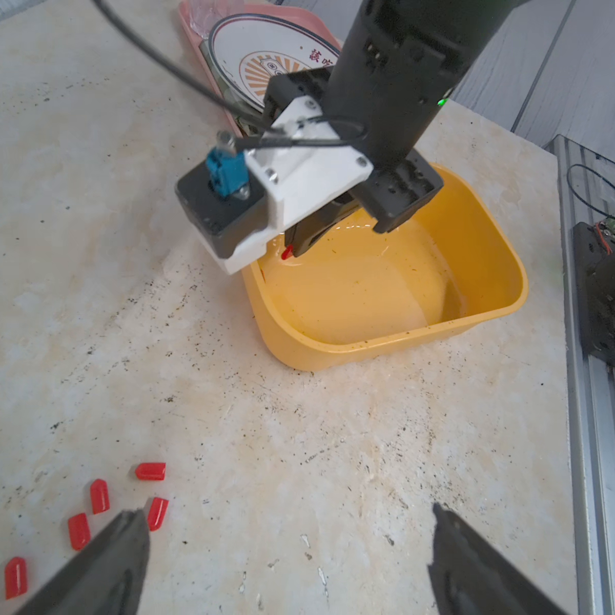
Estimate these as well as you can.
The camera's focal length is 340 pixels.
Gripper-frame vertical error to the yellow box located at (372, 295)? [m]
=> Move 0.037 metres down.
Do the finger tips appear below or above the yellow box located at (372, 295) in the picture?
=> The finger tips appear below the yellow box located at (372, 295) in the picture.
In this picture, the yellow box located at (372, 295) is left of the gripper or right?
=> Right, no doubt.
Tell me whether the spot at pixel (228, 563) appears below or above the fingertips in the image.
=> In the image, the spot at pixel (228, 563) is below the fingertips.
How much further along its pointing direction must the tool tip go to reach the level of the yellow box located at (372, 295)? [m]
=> 0.238 metres.
